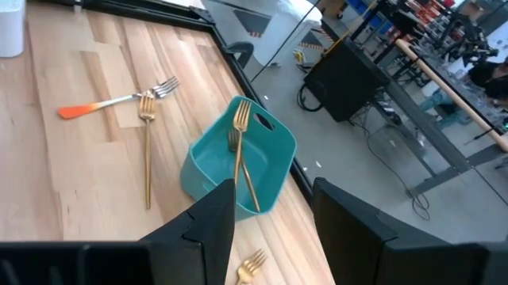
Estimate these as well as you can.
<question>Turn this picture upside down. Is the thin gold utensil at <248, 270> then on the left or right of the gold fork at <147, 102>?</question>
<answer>left</answer>
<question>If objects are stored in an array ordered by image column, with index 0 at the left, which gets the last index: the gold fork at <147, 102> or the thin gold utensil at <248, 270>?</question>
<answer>the thin gold utensil</answer>
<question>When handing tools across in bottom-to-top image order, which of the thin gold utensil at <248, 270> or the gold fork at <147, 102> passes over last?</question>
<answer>the gold fork</answer>
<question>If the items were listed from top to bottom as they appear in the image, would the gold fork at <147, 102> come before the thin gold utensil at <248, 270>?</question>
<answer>yes</answer>
